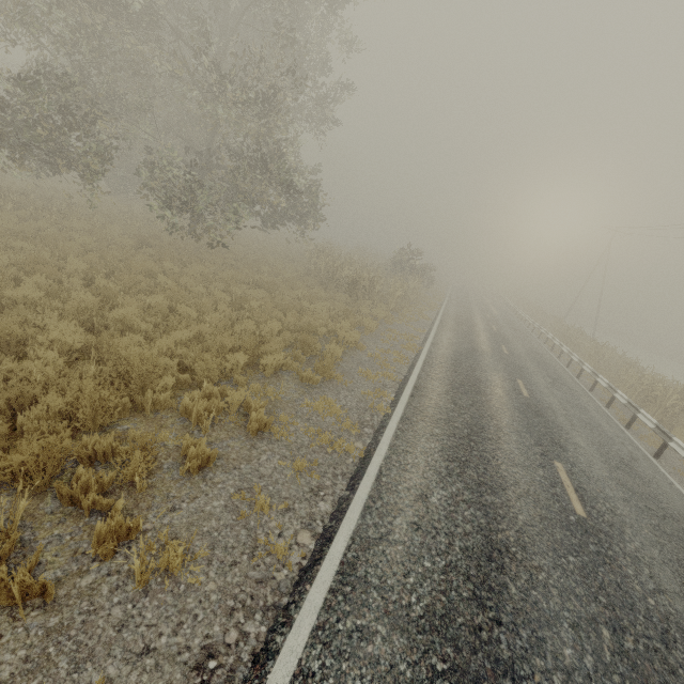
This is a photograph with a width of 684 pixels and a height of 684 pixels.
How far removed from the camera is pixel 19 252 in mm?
9320

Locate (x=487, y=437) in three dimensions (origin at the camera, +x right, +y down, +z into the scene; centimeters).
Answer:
(333, 218, 780)

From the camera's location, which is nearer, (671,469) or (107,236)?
(671,469)

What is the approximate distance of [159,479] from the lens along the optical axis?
4.39 meters

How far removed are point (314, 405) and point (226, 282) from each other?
303 inches

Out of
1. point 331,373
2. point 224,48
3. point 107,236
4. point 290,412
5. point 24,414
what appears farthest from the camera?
point 224,48

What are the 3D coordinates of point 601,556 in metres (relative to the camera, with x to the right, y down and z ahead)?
(3.97, 3.28, 5.24)

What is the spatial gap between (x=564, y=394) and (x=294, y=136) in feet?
57.2

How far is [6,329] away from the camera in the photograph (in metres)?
5.68

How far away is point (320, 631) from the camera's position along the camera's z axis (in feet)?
10.5

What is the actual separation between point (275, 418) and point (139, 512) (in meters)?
2.74

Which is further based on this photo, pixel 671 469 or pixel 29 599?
pixel 671 469

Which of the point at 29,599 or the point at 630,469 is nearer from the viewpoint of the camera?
the point at 29,599

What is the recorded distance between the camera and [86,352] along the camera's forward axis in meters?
6.46

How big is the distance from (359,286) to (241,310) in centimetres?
858

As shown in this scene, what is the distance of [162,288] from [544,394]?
526 inches

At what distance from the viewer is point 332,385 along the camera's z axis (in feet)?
27.5

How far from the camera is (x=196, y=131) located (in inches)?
790

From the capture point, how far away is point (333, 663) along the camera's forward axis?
9.86 feet

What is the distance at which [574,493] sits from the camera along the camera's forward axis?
670 centimetres

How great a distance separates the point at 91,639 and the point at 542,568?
517cm

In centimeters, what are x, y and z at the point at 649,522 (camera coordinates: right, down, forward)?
(596, 349, 663)

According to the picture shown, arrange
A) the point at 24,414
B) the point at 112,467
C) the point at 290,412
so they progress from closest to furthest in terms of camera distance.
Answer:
the point at 112,467 < the point at 24,414 < the point at 290,412
